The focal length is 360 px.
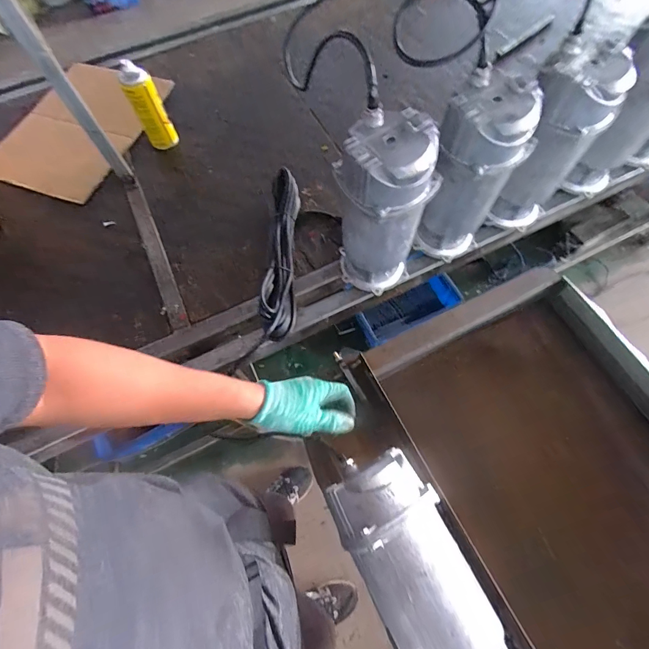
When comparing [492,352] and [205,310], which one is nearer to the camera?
[205,310]

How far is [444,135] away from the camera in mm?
529

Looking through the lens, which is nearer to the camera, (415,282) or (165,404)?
(165,404)

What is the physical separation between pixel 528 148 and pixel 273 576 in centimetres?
64.5

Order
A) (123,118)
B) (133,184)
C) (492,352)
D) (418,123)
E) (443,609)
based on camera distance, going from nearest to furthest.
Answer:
(443,609) < (418,123) < (492,352) < (133,184) < (123,118)

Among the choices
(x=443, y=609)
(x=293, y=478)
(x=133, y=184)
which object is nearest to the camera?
(x=443, y=609)

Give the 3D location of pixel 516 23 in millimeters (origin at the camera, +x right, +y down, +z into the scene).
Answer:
(582, -915, 1099)

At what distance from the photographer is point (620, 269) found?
159.7 cm

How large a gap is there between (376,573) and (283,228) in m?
0.579

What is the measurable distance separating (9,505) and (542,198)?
0.857 m

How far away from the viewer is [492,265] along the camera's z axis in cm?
171.6

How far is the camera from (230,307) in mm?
709

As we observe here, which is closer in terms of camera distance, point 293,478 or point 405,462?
point 405,462

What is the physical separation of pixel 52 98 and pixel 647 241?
226.3 centimetres

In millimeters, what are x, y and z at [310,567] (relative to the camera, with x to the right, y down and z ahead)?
(-45, 797, 1187)

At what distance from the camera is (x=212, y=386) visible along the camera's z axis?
43.3 cm

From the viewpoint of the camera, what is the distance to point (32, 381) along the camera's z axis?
33.2cm

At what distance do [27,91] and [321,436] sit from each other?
123.3 cm

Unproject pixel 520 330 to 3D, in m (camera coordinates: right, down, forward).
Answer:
(0.412, 0.013, 0.761)

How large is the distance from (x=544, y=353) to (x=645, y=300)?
1.224 metres

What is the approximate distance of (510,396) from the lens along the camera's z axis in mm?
782

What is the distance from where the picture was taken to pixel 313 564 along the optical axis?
3.914 feet

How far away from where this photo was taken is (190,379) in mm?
425
